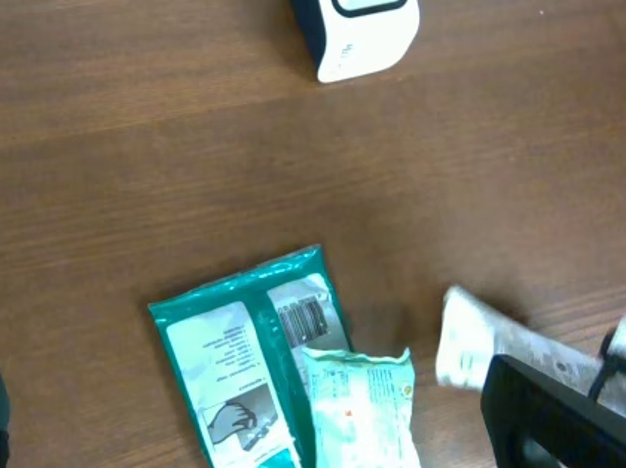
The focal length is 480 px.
**For a 0.02 m opening, is the barcode narrow enough? (yes/no)**
no

